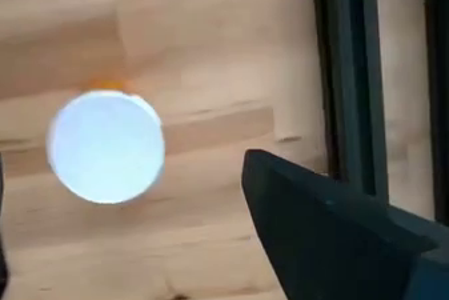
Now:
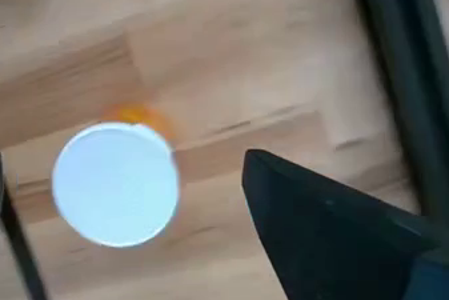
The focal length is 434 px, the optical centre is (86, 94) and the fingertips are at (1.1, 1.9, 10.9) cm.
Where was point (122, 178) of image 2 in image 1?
[115, 143]
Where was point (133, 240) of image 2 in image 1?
[116, 199]
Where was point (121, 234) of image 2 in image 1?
[106, 194]
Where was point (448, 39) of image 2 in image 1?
[381, 61]
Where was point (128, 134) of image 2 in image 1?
[127, 104]
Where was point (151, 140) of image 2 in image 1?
[145, 112]
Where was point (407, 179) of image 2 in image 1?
[329, 173]
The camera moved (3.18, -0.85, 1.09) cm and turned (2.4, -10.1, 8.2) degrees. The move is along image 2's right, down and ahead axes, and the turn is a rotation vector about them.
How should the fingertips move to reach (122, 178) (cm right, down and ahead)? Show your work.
In image 1: (115, 143)
Lens distortion: small
Corrected for the turn = (115, 143) rotated by (-2.4, 10.1, -8.2) degrees = (202, 153)
Disparity in x = 202 − 122 = 80 px
Pixels from centre = 202 − 86 = 116 px
Depth = (focal length × move right − pixels from centre × move ahead) / disparity = (434 × 3.18 − 116 × 1.09) / 80 = (1380.12 − 126.44) / 80 = 1253.68 / 80 = 15.7 cm
Right of the camera = (x − centre x) × depth / focal length = (122 − 86) × 15.7 / 434 = 1.3 cm
Down from the camera = (y − centre y) × depth / focal length = (178 − 94) × 15.7 / 434 = 3.0 cm
Offset = (right, down, depth) − fingertips = (1.3, 3.0, 15.7) − (1.1, 1.9, 10.9) = (0.2, 1.1, 4.8) cm
Between the fingers? no
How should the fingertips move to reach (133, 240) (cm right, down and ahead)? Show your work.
In image 1: (116, 199)
Lens distortion: small
Corrected for the turn = (116, 199) rotated by (-2.4, 10.1, -8.2) degrees = (212, 211)
Disparity in x = 212 − 133 = 79 px
Pixels from centre = 212 − 86 = 126 px
Depth = (focal length × move right − pixels from centre × move ahead) / disparity = (434 × 3.18 − 126 × 1.09) / 79 = (1380.12 − 137.34) / 79 = 1242.78 / 79 = 15.7 cm
Right of the camera = (x − centre x) × depth / focal length = (133 − 86) × 15.7 / 434 = 1.7 cm
Down from the camera = (y − centre y) × depth / focal length = (240 − 94) × 15.7 / 434 = 5.3 cm
Offset = (right, down, depth) − fingertips = (1.7, 5.3, 15.7) − (1.1, 1.9, 10.9) = (0.6, 3.4, 4.8) cm
Between the fingers? no
